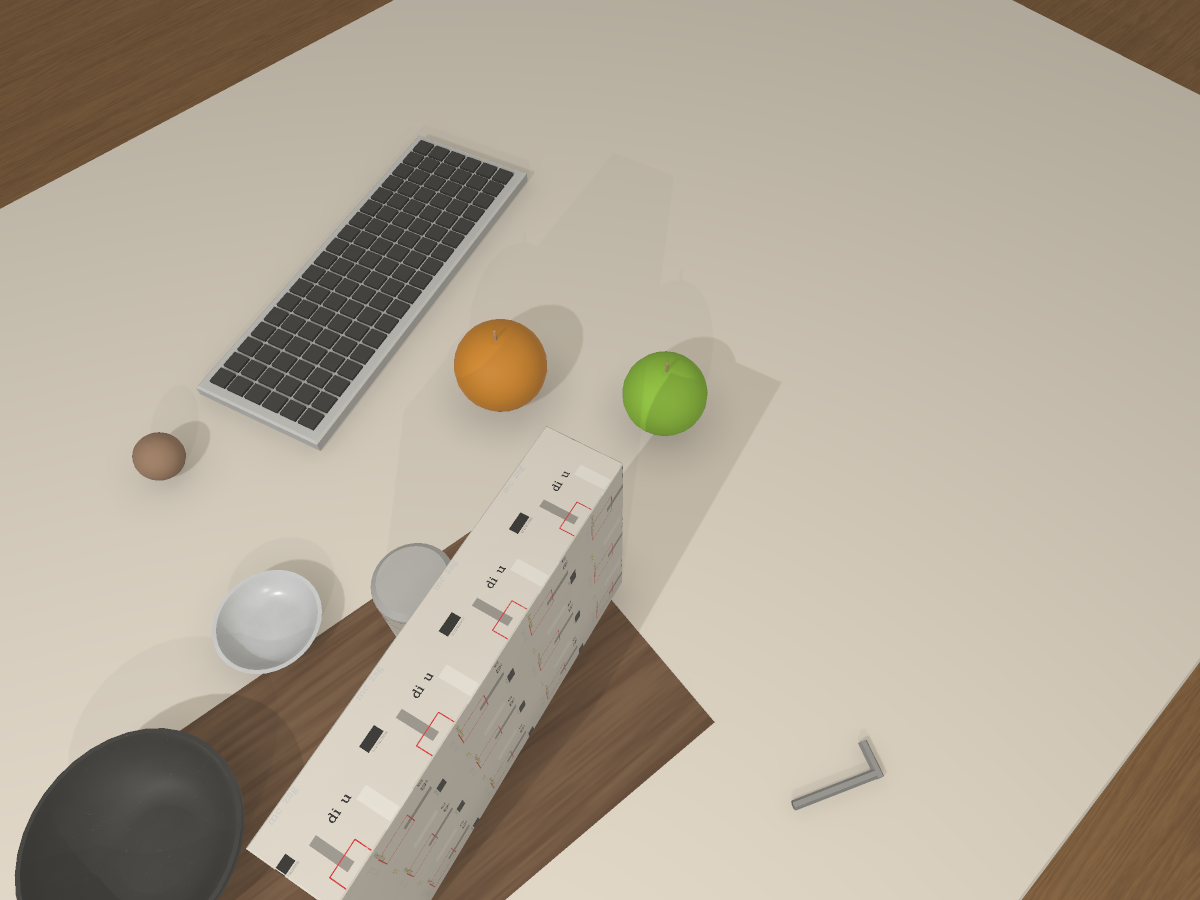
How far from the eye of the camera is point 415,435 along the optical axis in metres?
0.767

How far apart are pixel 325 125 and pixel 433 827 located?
2.480ft

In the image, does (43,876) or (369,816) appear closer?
(369,816)

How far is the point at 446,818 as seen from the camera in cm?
52.7

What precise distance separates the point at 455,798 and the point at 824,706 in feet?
0.902

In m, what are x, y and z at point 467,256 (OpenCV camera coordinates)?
(-0.128, -0.186, 0.862)

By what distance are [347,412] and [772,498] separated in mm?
369

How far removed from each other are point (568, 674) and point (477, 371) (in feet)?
0.818

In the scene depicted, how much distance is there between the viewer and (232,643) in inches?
26.23

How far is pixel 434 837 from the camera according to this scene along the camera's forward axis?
1.710ft

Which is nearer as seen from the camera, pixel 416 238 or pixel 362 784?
pixel 362 784

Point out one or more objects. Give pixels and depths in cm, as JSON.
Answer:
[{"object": "bowl", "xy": [266, 622], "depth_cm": 68.0}, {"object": "hex key", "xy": [843, 784], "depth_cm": 61.2}]

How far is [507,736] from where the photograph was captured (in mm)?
575

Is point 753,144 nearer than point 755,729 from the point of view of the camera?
No

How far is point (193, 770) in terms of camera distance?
61.6 cm

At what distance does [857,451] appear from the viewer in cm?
75.1

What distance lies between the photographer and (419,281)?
0.832 m

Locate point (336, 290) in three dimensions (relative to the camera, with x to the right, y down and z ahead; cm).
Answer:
(-24.4, -14.8, 82.8)
